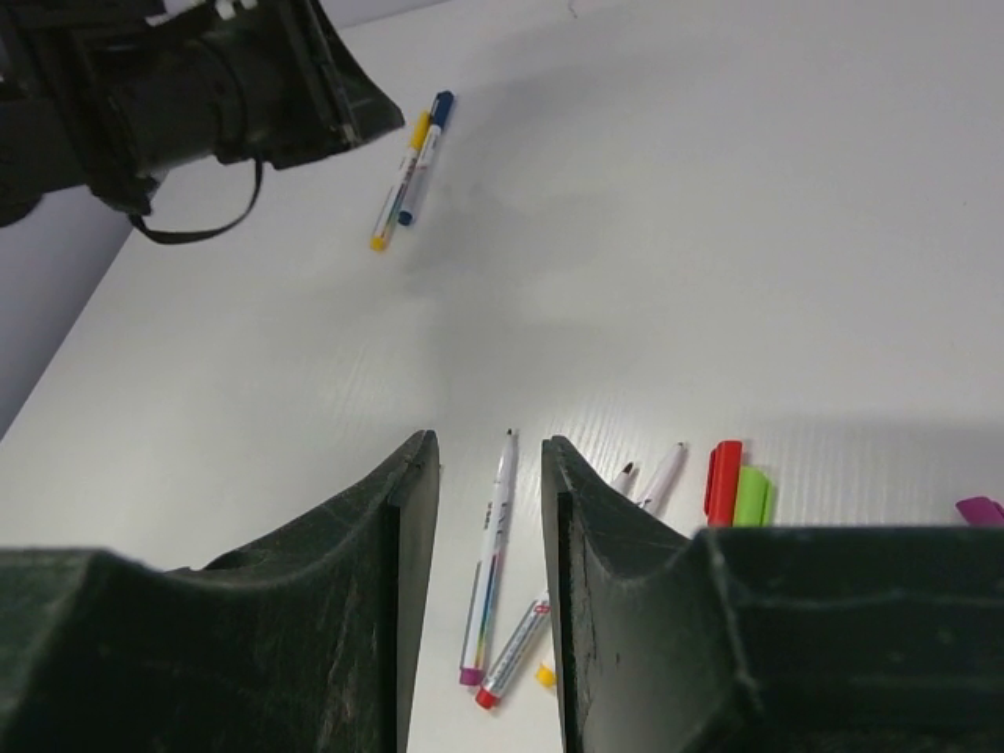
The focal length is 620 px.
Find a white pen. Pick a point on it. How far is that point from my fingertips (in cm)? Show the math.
Where the fingertips would meet: pixel (501, 441), depth ~ 14.9 cm
White pen: pixel (490, 565), depth ~ 31.5 cm
Forward = object depth - fingertip depth = 31.5 - 14.9 = 16.6 cm
Right of the fingertips ~ -0.9 cm
Down from the fingertips ~ 8.2 cm
Total distance = sqrt(forward**2 + right**2 + down**2) = sqrt(16.6**2 + (-0.9)**2 + 8.2**2) = 18.5 cm
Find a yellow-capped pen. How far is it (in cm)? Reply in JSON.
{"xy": [388, 215], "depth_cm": 48.6}
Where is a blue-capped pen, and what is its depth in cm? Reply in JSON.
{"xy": [444, 101], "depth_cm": 52.5}
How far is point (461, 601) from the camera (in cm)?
31.8
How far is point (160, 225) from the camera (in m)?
0.663
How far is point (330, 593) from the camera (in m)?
0.075
